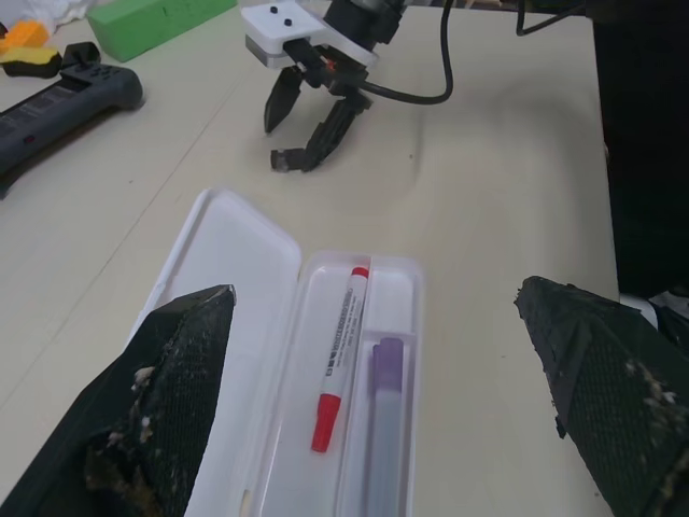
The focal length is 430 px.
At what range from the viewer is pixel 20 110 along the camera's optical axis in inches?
17.06

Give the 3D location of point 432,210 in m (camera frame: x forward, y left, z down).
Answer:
(0.368, -0.075, -0.043)

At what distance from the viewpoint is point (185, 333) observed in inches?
2.89

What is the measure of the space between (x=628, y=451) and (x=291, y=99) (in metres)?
0.384

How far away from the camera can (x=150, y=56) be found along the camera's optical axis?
578 mm

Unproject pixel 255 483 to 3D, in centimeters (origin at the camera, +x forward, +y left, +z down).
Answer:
(24.9, 5.3, 13.1)

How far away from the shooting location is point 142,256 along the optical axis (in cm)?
36.6

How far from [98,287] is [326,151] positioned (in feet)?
0.750

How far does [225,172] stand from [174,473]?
15.26 inches

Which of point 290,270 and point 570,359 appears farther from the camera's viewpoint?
point 290,270

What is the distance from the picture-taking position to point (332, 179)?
39.9cm

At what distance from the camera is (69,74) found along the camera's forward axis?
1.531 feet

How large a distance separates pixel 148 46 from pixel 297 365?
1.726ft

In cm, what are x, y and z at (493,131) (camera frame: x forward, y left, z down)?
(42.8, -15.0, -13.0)

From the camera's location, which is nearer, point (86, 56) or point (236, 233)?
point (236, 233)

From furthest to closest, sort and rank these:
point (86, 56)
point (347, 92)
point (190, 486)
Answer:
point (86, 56) > point (347, 92) > point (190, 486)

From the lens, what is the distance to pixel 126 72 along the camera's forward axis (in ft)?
1.534

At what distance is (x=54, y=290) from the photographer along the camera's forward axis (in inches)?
13.89

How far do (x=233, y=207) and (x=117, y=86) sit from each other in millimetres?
287

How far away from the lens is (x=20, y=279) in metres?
0.363

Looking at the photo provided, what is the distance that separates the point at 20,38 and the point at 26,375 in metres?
0.529

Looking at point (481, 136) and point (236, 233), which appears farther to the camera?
point (481, 136)

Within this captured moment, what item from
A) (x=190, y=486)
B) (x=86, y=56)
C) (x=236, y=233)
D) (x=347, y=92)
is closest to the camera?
(x=190, y=486)
